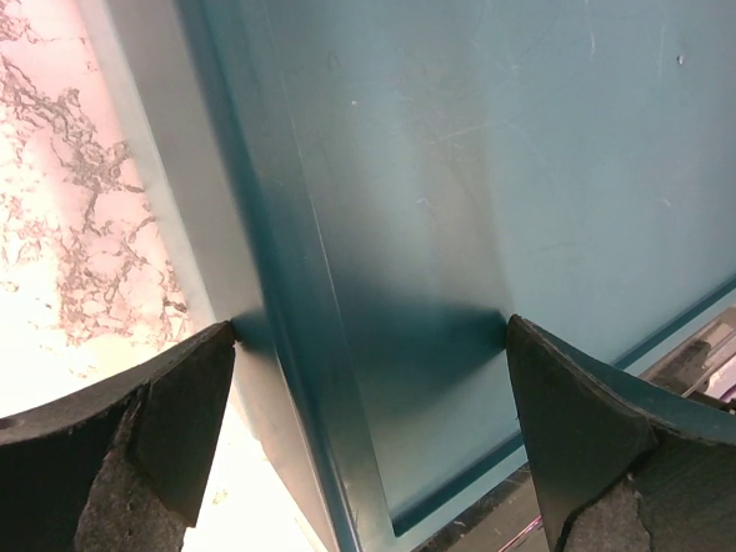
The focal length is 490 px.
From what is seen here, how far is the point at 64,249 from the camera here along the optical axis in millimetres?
222

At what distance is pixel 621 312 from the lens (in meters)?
0.176

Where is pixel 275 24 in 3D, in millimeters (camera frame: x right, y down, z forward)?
(-19, -52, 99)

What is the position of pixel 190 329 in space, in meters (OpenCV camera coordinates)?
(-0.094, 0.028, 0.260)

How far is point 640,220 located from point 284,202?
0.133 m

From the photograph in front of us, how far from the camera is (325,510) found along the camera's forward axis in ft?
0.416

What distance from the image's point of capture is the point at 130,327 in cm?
24.4

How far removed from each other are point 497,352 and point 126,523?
10.5cm

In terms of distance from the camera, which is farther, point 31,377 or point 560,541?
point 31,377

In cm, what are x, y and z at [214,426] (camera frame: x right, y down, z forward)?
(-4.1, 4.0, 13.0)

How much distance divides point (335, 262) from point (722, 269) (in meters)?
0.185

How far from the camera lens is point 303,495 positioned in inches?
5.58

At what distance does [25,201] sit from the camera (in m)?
0.210

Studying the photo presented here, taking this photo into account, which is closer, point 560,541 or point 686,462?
point 686,462

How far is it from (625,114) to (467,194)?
69mm

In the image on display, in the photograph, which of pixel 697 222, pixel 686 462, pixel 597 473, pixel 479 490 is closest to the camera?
pixel 686 462

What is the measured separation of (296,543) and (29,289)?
230 millimetres

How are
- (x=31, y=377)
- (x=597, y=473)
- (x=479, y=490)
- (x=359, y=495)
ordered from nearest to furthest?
(x=597, y=473) < (x=359, y=495) < (x=479, y=490) < (x=31, y=377)

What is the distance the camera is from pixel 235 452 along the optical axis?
289 millimetres

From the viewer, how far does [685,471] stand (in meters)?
0.063

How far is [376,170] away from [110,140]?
0.162 m

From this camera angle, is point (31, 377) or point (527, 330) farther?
point (31, 377)

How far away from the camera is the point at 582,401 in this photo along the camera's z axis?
0.308 feet
